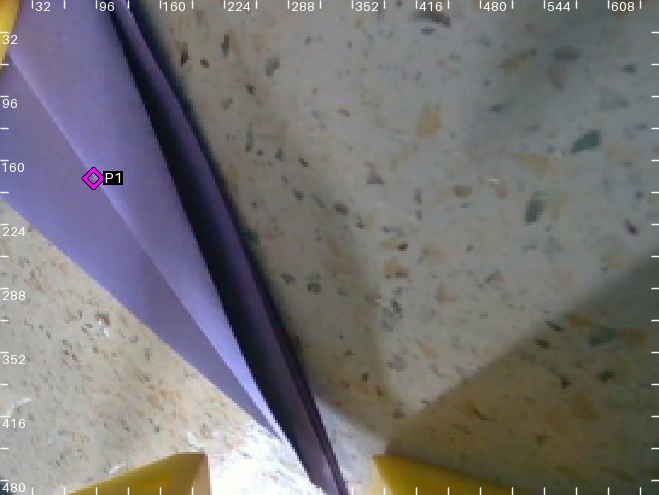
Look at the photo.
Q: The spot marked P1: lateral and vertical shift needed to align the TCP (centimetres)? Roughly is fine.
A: Go 4 cm to the left and 4 cm up.
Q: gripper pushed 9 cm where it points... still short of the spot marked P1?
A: nope
